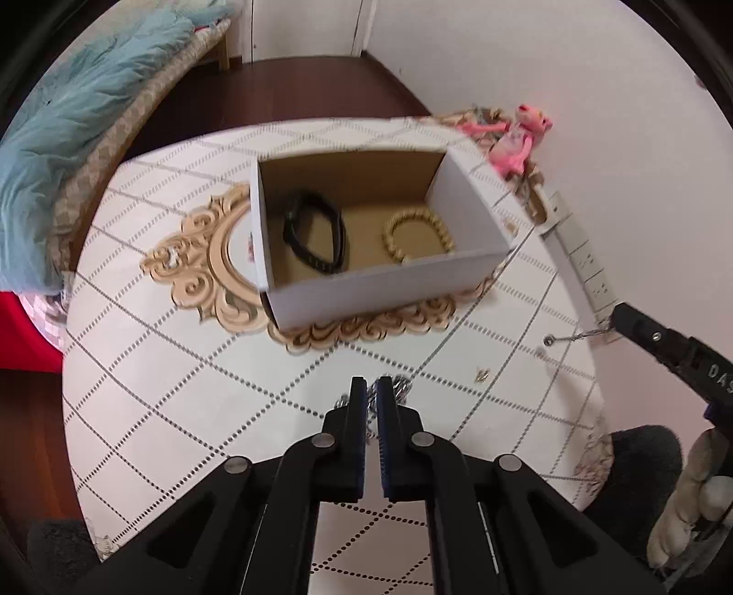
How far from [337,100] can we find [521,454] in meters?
1.60

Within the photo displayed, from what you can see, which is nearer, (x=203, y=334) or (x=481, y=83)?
(x=203, y=334)

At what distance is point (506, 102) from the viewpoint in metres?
0.67

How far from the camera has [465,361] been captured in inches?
8.83

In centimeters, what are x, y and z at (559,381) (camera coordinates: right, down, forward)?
(19.4, 7.1, 23.3)

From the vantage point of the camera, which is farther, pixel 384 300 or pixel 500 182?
pixel 500 182

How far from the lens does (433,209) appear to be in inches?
10.98

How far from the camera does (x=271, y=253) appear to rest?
228mm

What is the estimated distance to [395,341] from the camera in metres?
0.22

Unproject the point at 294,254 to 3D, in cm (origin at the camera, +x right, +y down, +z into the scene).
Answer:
(-6.4, -4.9, 23.3)

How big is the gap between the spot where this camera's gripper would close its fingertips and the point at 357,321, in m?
0.10

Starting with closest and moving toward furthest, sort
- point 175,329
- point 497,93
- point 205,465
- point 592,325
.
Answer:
point 205,465 < point 175,329 < point 592,325 < point 497,93

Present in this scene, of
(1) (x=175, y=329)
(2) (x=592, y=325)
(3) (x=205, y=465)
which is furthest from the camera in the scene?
(2) (x=592, y=325)

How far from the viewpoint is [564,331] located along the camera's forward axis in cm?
25.9

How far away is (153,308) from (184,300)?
3.3 cm

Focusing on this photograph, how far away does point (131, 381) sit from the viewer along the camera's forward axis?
164mm

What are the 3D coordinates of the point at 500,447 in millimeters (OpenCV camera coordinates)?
(111, 115, 199)

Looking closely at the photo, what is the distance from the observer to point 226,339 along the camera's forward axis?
0.20 meters

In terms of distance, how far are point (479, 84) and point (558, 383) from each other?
1.08m

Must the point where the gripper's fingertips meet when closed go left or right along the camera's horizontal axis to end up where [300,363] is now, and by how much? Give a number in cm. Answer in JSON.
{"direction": "left", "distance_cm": 5.0}

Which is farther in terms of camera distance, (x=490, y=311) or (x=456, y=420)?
(x=490, y=311)

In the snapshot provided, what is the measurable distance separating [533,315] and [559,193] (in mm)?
621

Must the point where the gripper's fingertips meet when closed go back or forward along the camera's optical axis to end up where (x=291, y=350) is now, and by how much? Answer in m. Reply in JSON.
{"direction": "forward", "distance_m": 0.073}

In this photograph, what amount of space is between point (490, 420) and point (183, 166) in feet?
1.42

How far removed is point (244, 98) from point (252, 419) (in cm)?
163.3

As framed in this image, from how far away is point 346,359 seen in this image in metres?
0.21

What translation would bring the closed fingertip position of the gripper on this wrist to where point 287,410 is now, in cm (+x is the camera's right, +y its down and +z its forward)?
(-5.8, 3.6, 5.5)
